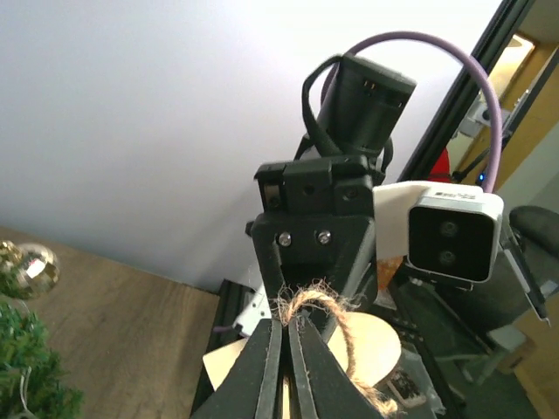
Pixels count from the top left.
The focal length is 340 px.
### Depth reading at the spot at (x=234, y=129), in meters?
Around 0.701 m.

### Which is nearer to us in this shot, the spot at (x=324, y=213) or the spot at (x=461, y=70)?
I'd say the spot at (x=324, y=213).

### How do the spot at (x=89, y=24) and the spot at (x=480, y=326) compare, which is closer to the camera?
The spot at (x=89, y=24) is nearer.

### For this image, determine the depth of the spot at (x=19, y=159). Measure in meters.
It's roughly 0.723 m from the lens.

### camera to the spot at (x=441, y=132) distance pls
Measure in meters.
Maybe 0.684 m.

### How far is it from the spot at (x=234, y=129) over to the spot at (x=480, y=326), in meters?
That's roughly 1.758 m.

